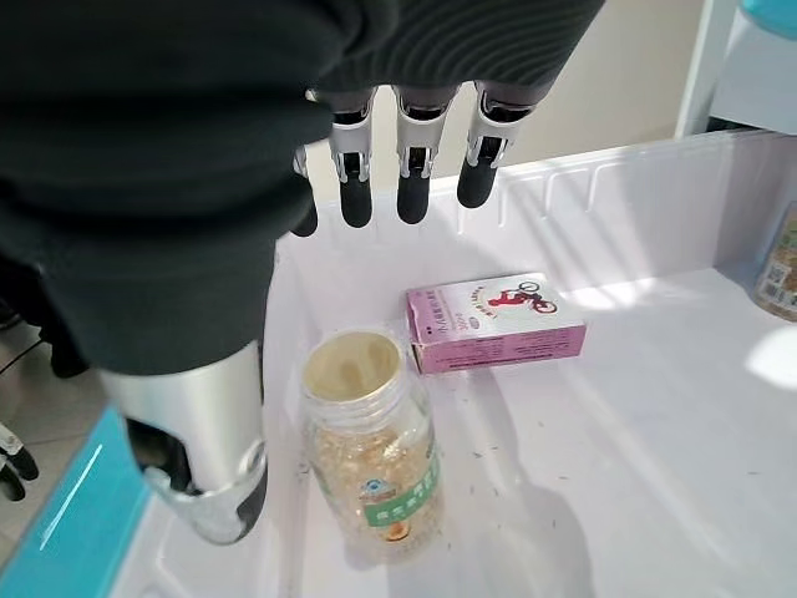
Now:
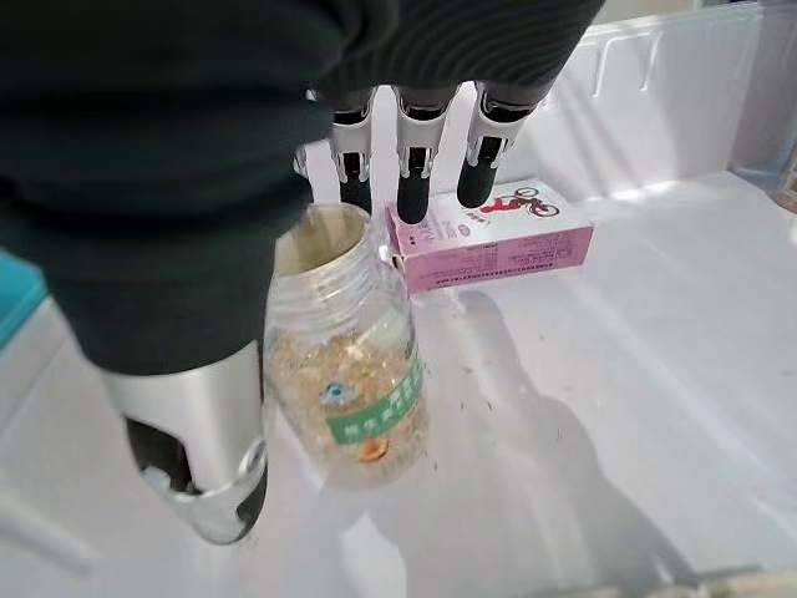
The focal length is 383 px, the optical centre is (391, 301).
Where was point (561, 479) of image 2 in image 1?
[555, 563]
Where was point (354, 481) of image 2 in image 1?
[378, 557]
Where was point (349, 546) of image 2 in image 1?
out of view
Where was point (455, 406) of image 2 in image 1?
[465, 489]
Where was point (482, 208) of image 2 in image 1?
[490, 301]
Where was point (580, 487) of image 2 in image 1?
[572, 572]
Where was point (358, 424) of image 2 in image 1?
[387, 511]
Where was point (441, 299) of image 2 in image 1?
[454, 381]
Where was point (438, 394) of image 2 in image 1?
[451, 476]
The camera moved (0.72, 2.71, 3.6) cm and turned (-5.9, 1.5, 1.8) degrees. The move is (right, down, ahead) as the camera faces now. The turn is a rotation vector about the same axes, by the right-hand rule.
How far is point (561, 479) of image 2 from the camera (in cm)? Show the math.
In image 1: (555, 563)
Lens distortion: small
Corrected for the turn = (555, 563) rotated by (5.9, -1.5, -1.8) degrees = (541, 502)
Disparity in y = 502 - 479 = 23 px
Pixels from centre = 502 - 301 = 201 px
Depth = (focal length · move down - pixels from centre · move ahead) / disparity = (383 · 2.71 - 201 · 3.6) / 23 = (1037.93 - 723.6) / 23 = 314.33 / 23 = 13.7 cm
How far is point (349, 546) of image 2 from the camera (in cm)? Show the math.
In image 1: out of view, so can't triangulate
Depth by eye ≈ 13.3 cm
